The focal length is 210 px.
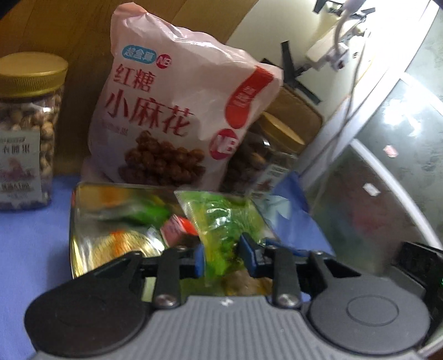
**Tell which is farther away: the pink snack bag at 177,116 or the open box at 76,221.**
the pink snack bag

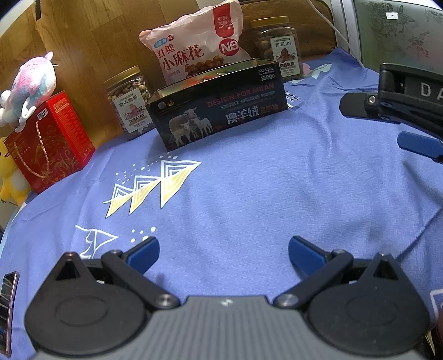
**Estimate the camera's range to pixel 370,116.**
96 millimeters

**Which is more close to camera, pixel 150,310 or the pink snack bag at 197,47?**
pixel 150,310

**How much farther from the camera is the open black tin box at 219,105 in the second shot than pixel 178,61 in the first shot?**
104 millimeters

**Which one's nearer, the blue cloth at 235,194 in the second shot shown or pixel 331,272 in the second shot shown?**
pixel 331,272 in the second shot shown

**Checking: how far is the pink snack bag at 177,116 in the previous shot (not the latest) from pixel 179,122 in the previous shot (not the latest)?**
7 millimeters

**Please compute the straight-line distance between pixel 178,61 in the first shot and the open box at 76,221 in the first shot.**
164 millimeters

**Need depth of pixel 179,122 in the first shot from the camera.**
205 millimeters

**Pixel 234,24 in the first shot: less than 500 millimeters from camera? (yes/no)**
yes

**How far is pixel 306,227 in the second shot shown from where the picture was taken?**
151 millimeters

